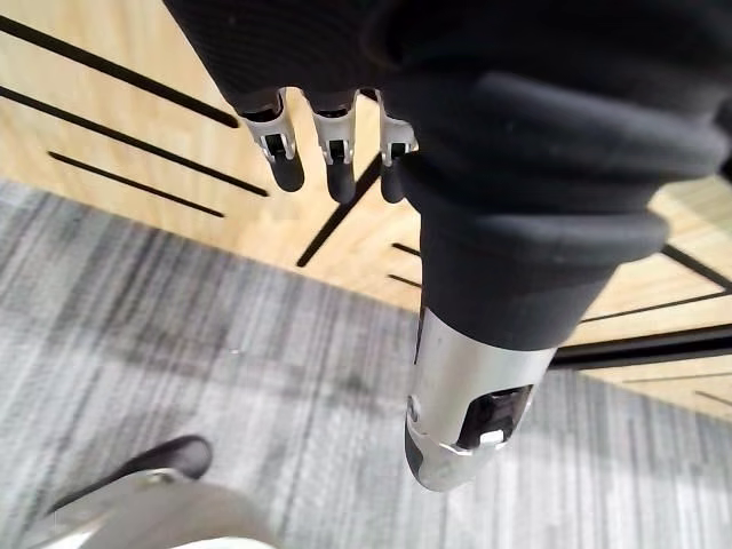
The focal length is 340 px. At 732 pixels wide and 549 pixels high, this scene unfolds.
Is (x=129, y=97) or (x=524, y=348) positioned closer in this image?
(x=524, y=348)

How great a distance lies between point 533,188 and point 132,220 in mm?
758

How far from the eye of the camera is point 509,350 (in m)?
0.07

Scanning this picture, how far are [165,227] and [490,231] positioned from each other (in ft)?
2.38

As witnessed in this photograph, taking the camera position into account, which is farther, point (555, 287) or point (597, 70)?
point (555, 287)

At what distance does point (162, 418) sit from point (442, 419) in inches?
25.22

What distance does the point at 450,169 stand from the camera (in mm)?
60

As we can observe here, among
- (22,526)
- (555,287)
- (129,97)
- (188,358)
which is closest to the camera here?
(555,287)

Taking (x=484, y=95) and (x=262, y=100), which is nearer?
(x=484, y=95)

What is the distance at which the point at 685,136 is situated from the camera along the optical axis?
48 mm

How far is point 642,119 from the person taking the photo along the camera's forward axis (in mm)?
47

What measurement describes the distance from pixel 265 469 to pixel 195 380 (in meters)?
0.20

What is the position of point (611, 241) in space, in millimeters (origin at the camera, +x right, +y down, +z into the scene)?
(39, -7, 58)

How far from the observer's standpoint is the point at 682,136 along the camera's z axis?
0.05 meters

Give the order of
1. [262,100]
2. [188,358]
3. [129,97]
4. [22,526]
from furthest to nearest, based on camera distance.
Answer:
1. [188,358]
2. [22,526]
3. [129,97]
4. [262,100]

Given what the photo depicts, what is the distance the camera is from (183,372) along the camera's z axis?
24.06 inches

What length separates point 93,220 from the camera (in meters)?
0.62

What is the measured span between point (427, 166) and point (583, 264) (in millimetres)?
33

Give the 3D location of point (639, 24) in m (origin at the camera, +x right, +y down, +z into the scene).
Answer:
(0.030, -0.030, 0.039)

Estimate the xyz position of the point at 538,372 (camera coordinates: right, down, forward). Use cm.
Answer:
(3.8, 2.0, 8.1)

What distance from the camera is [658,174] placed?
5.2cm

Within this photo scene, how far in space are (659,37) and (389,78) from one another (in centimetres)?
3.8

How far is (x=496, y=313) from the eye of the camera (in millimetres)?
68
